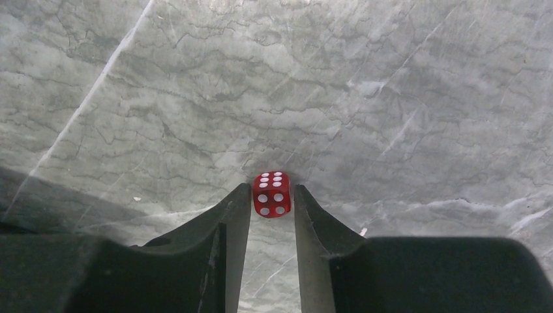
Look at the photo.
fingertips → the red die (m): 0.01
